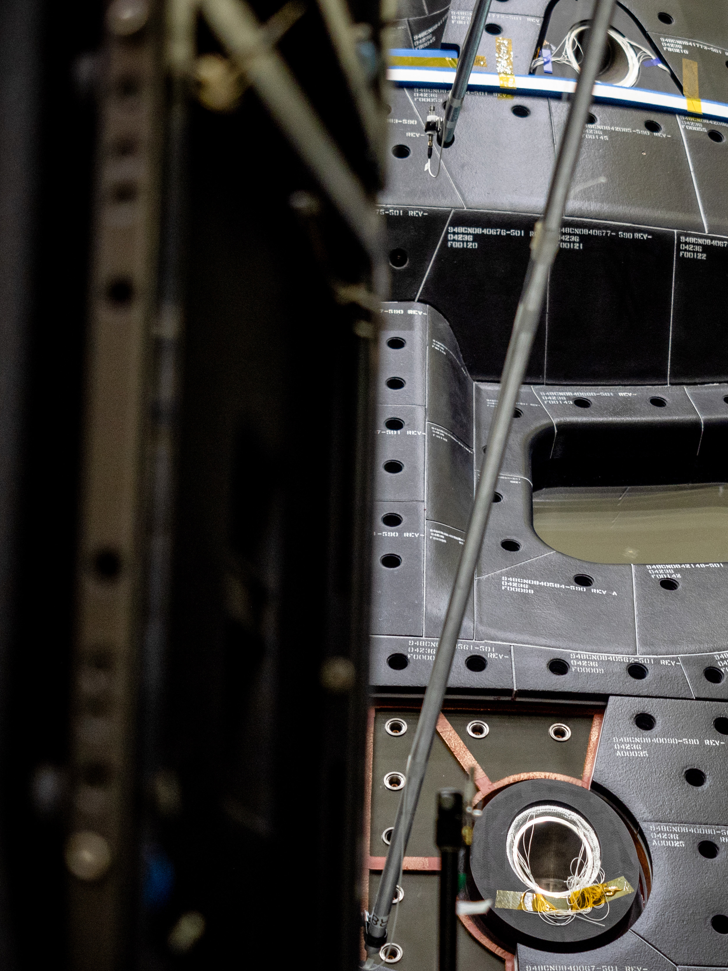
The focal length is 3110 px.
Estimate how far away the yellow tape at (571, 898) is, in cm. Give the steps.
Opposite edges: (494, 906), (632, 890)
True size ≈ 16.5 cm
Size in the image = sqrt((632 - 494)^2 + (906 - 890)^2) = 139 px
Distance = focal length * true size / size in the image = 3110 * 16.5 / 139 = 369.2 cm
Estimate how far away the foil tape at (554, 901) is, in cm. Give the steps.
Opposite edges: (494, 907), (632, 891)
True size ≈ 16.5 cm
Size in the image = sqrt((632 - 494)^2 + (907 - 891)^2) = 139 px
Distance = focal length * true size / size in the image = 3110 * 16.5 / 139 = 369.2 cm
